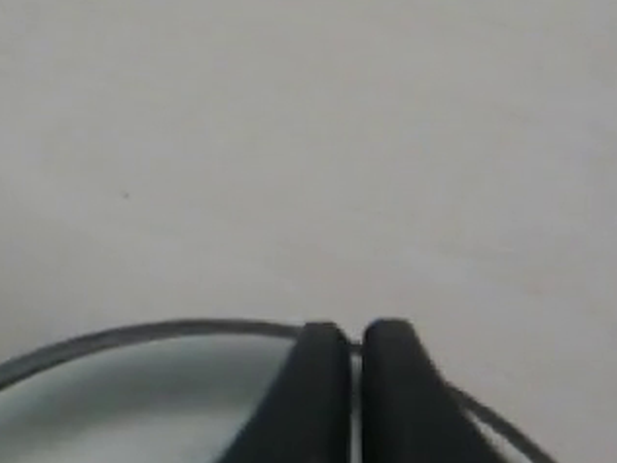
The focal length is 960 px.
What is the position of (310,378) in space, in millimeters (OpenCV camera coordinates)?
(0, 15, 100)

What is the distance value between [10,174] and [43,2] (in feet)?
0.179

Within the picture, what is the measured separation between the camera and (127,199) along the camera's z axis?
0.792 feet

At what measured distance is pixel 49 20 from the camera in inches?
10.54

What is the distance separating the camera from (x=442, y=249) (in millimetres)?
227

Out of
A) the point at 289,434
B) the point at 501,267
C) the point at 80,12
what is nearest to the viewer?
the point at 289,434

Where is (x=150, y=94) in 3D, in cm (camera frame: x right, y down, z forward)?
(-4.2, -3.6, 25.4)

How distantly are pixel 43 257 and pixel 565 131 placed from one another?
0.430 ft

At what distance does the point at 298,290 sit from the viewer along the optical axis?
22.7 cm

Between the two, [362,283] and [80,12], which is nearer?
[362,283]

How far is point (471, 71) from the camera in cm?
24.6

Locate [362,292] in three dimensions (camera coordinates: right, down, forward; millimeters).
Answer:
(13, 14, 224)

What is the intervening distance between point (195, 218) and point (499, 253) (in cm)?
7.4

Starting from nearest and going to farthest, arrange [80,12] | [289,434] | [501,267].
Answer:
[289,434]
[501,267]
[80,12]

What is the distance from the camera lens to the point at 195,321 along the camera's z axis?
0.742 feet

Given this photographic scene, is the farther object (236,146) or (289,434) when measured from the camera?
(236,146)

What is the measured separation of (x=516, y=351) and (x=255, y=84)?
9.6 cm

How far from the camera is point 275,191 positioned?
238 millimetres

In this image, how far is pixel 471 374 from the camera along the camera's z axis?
21.4cm

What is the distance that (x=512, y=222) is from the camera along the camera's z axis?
0.227 m

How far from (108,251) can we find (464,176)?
0.088m

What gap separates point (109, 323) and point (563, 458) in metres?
0.105

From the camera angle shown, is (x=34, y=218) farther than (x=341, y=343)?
Yes
